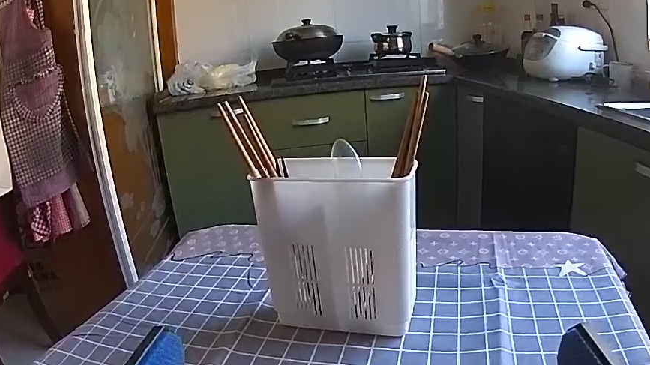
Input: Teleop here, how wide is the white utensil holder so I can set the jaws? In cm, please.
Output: 14.1 cm
